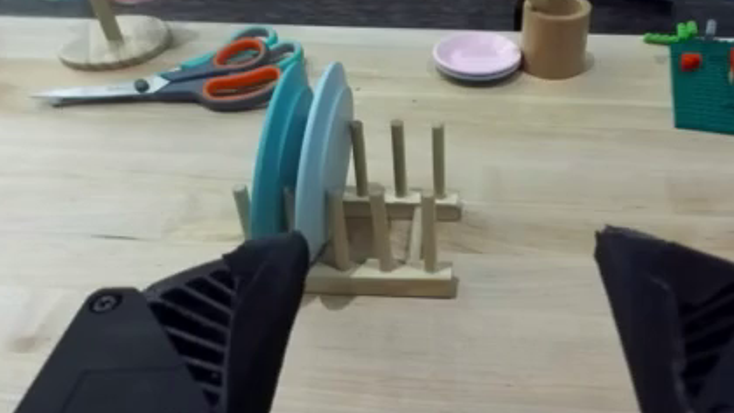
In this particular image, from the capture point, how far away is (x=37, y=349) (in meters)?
0.37

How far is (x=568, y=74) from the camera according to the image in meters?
0.55

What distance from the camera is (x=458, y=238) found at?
408 mm

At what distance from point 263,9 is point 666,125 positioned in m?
2.55

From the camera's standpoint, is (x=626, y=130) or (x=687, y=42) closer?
(x=626, y=130)

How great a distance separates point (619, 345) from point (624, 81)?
29.3cm

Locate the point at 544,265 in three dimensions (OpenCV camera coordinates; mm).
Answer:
(109, 36, 384)

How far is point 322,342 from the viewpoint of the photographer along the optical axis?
0.36m

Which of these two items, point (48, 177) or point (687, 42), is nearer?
point (48, 177)

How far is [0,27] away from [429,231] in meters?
0.56

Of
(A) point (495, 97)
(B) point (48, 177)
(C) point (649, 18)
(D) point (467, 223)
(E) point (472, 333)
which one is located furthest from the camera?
(C) point (649, 18)

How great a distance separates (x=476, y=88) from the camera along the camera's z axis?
1.803 feet

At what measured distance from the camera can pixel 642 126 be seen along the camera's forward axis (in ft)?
1.60

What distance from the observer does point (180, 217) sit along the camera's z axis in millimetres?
448

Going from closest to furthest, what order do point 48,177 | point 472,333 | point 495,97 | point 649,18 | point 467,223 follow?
point 472,333, point 467,223, point 48,177, point 495,97, point 649,18

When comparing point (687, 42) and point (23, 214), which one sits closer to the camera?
point (23, 214)

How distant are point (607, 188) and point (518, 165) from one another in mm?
67

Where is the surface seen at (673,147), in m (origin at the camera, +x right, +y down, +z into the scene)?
(0.234, -0.045, 0.463)

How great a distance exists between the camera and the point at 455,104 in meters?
0.53

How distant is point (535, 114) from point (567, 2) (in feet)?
0.37

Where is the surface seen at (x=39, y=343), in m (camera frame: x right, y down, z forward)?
(-0.177, 0.075, 0.376)

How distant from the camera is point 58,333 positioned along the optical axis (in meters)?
0.38

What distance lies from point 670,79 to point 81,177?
48.4 centimetres
